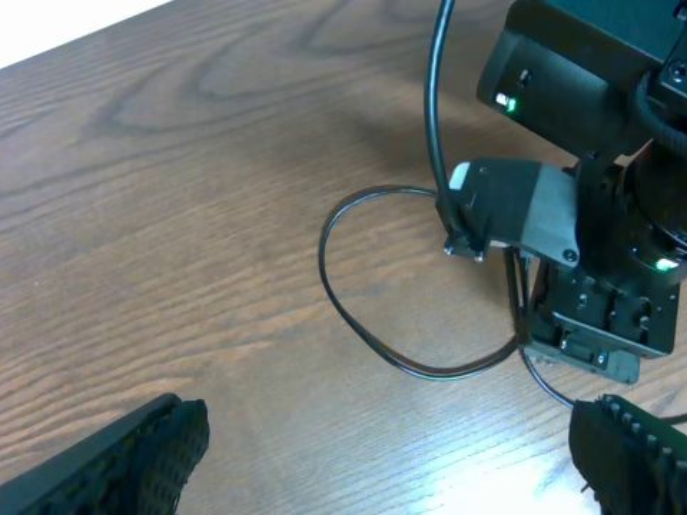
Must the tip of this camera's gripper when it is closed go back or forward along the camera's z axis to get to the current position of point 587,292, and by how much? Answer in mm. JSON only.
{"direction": "forward", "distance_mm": 129}

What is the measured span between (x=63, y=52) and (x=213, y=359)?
337 mm

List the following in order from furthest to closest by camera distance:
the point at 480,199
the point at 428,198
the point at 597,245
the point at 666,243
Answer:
1. the point at 428,198
2. the point at 480,199
3. the point at 597,245
4. the point at 666,243

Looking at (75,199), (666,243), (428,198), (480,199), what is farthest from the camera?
(75,199)

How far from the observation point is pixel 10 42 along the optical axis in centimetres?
46.1

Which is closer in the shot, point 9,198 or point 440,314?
point 440,314

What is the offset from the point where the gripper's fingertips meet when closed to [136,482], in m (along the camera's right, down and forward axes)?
(-0.043, 0.003, -0.015)

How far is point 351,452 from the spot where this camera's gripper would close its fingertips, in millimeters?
309

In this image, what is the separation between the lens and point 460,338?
0.39 meters

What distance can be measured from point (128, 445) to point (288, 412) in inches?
12.89

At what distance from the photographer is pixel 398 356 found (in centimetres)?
38.8

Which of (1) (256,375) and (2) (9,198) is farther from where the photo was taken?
(2) (9,198)

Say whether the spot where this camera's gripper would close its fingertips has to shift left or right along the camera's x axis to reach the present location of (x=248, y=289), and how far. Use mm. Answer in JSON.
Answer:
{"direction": "left", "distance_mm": 90}

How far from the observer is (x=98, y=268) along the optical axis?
1.411 ft

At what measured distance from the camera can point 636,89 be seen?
0.453 ft

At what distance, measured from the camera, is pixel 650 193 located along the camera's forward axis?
0.18 meters

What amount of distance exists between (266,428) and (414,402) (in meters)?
0.12

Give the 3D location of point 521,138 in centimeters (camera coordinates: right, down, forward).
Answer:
(16.5, -11.0, 41.4)

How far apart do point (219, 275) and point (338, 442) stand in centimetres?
17.4

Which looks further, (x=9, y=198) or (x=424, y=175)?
(x=9, y=198)

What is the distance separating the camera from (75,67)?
1.554 ft

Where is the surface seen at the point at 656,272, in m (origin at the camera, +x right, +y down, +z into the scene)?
(0.144, 0.007, 0.199)

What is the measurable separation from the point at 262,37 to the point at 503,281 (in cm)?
32.5

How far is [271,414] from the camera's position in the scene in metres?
0.39

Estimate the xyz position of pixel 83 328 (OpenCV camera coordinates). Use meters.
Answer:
(-0.221, 0.061, 0.421)

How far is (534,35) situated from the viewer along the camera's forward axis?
148mm

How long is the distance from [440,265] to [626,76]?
0.27 meters
